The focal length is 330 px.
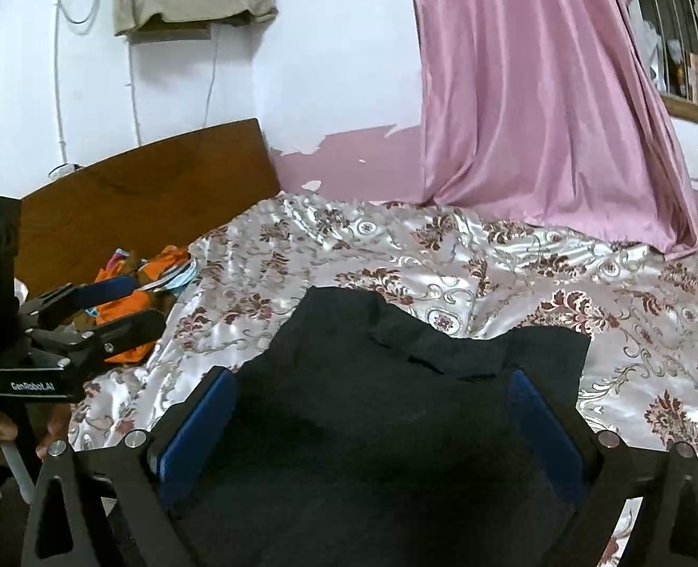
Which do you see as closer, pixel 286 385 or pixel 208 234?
pixel 286 385

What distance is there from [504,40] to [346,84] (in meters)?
0.730

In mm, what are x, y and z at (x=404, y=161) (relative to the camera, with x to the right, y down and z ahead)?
(230, -510, 1282)

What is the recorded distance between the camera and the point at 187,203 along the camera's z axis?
1.253 meters

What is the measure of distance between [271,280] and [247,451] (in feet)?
2.089

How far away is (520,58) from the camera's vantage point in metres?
0.821

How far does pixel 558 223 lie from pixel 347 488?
3.654 ft

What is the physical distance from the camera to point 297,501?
1.089 feet

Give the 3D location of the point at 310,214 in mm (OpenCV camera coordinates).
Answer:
(-158, -279, 1303)

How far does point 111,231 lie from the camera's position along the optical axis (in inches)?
37.32

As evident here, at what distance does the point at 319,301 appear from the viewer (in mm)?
615

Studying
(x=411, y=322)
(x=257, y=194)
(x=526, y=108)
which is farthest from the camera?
(x=257, y=194)

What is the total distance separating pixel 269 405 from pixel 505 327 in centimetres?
45.6

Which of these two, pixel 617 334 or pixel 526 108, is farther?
pixel 526 108

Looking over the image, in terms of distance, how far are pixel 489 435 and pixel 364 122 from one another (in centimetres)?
131.9

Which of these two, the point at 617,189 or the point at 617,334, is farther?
the point at 617,189

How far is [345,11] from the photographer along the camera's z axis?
110.2cm

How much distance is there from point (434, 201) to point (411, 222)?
21.4cm

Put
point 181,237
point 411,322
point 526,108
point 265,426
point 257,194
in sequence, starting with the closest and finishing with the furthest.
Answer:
point 265,426, point 411,322, point 526,108, point 181,237, point 257,194

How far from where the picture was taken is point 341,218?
1.222m

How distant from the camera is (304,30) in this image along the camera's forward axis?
124.1 centimetres

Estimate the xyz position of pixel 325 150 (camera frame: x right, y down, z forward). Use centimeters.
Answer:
(-11.7, -63.8, 146.8)

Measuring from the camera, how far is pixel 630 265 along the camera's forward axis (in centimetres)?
73.5
